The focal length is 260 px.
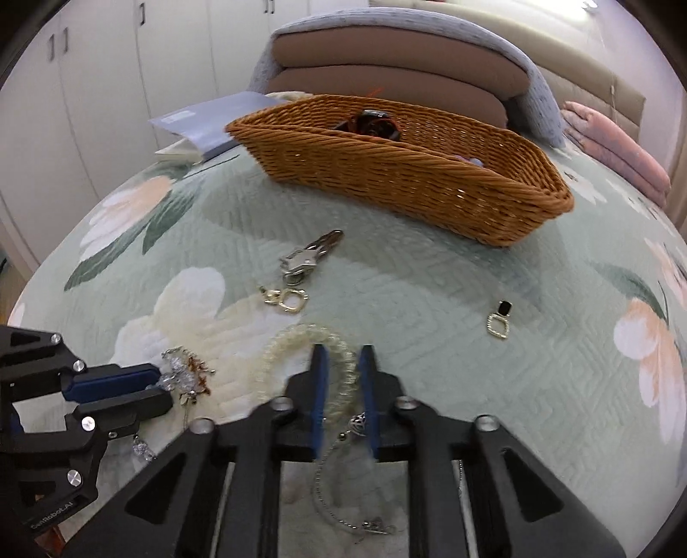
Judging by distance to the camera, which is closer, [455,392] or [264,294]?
[455,392]

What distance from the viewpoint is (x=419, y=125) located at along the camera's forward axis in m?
0.260

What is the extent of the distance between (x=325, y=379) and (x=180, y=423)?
7.7 cm

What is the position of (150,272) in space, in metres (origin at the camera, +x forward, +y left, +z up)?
(0.161, 0.144, 0.010)

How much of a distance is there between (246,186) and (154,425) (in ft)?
0.730

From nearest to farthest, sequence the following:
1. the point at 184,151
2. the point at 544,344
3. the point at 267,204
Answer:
the point at 544,344
the point at 267,204
the point at 184,151

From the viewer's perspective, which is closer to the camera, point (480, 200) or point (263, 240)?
point (480, 200)

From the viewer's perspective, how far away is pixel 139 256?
174 millimetres

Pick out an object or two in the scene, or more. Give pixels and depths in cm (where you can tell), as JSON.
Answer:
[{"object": "translucent beaded bracelet", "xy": [301, 339]}, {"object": "gold heart-shaped charm", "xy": [272, 296], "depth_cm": 14.7}, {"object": "brown woven wicker basket", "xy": [408, 172], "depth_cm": 15.3}, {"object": "round charm", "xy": [357, 423], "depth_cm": 10.1}, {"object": "black-and-gold drop earring", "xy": [500, 324], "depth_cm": 13.2}]

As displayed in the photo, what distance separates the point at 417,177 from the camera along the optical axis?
0.154 m

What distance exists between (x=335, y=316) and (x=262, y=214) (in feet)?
0.379

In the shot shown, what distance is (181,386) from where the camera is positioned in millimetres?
107

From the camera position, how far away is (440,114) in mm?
244

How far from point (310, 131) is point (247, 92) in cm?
45.7

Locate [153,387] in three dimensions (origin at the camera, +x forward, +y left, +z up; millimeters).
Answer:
(103, 97, -52)

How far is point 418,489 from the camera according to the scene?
0.048m

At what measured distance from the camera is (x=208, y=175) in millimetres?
264

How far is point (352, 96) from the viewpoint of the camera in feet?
0.913
